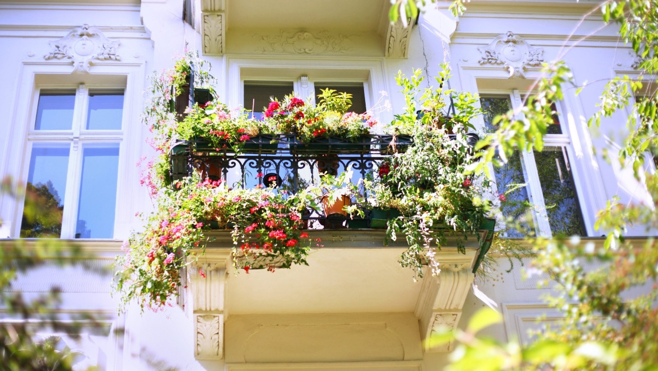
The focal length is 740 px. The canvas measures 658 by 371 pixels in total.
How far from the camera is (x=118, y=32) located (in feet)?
26.6

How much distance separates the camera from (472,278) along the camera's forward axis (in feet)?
19.1

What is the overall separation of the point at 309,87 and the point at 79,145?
245cm

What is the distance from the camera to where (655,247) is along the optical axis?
10.1 feet

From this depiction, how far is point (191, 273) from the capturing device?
5.53 meters

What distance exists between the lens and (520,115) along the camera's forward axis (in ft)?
26.9

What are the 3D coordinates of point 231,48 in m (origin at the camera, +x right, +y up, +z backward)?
(-1.04, 1.47, -7.92)

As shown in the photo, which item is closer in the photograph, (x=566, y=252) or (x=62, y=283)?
(x=566, y=252)

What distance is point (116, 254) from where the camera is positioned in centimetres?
655

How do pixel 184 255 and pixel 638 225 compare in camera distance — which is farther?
pixel 638 225

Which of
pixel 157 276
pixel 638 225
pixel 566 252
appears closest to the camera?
pixel 566 252

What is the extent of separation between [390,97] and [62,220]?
11.3ft

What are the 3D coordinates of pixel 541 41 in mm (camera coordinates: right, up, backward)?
(2435, 1644, -8492)

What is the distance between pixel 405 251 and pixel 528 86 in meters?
3.45

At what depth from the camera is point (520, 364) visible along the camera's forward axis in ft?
7.75

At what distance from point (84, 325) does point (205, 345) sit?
2.70 metres

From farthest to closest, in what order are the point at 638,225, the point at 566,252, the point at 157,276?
the point at 638,225 > the point at 157,276 > the point at 566,252

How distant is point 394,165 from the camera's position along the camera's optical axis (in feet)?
19.7

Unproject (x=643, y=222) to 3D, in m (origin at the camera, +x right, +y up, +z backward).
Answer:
(1.44, -0.17, -3.39)

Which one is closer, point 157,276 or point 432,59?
point 157,276

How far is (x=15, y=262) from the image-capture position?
2.87m

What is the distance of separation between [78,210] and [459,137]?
3.70 m

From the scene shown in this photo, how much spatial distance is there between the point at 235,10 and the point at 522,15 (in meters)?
3.35
